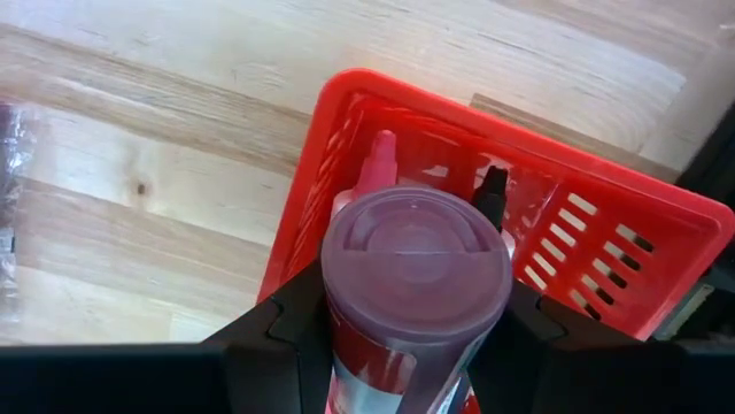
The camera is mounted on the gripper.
<question>Can you tell how far the point at 308,293 is from the camera, in mm? Roughly is fine.</question>
<answer>76 mm</answer>
<question>What's the distance from my viewpoint to the red slotted plastic basket @ 597,219, in mm? Roughly is fine.</question>
<answer>135 mm</answer>
<question>Between the point at 592,28 and the point at 287,261, what's closest to the camera?</question>
<answer>the point at 287,261</answer>
<question>From the camera, how far is the point at 237,81, in mm? Roughly is fine.</question>
<answer>132 mm</answer>
